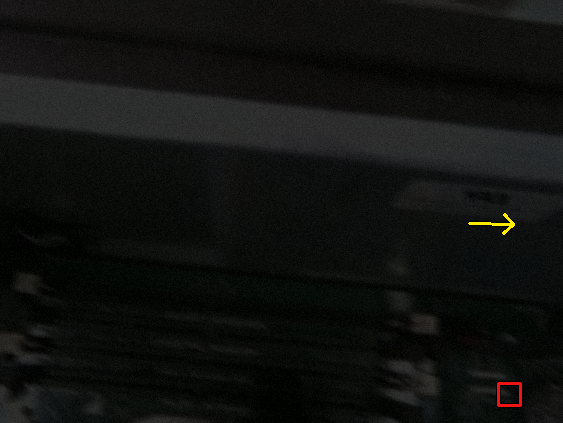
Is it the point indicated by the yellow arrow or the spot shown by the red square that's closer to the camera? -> The point indicated by the yellow arrow.
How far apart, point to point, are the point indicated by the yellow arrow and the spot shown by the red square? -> 0.115 m.
